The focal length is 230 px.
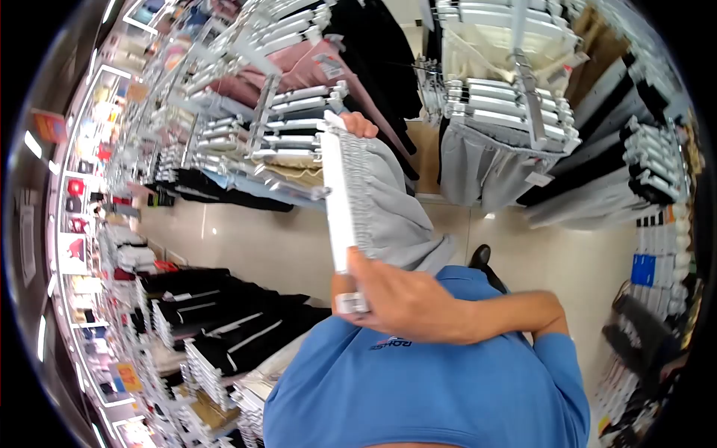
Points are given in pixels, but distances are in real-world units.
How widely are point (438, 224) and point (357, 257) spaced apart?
1291mm

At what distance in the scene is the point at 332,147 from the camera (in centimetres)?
30.7

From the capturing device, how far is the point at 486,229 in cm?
138.4

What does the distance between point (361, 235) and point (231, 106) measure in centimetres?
68.0

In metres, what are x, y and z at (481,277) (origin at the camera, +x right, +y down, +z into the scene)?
(0.290, 0.126, 0.485)

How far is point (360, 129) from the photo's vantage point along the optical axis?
35.0 centimetres

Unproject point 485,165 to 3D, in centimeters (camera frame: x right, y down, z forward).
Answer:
(38.1, -18.0, 60.4)

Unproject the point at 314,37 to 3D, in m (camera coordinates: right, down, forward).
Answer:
(-0.101, -0.416, 0.377)

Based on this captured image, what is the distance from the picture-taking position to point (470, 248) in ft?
4.582

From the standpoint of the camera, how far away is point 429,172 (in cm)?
134.1

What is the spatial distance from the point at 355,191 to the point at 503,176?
50.3cm

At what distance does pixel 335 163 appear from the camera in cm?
30.1

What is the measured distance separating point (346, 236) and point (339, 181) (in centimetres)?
7.5

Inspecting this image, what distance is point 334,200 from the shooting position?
0.904ft

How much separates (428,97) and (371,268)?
2.425 feet

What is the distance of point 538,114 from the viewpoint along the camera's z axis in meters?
0.232

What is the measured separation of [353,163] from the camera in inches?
12.76

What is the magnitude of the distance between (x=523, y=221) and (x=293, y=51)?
4.707 ft
